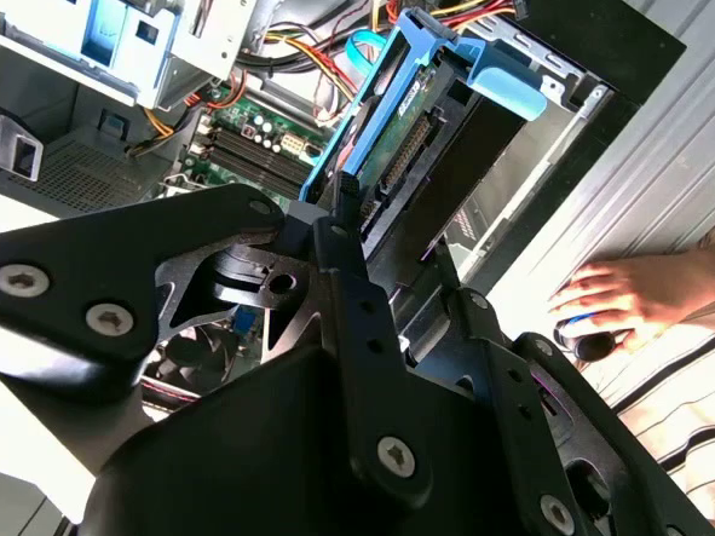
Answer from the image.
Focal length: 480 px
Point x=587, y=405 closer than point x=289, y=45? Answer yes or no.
Yes

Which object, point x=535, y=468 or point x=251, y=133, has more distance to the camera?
point x=251, y=133

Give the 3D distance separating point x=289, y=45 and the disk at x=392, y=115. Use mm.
239

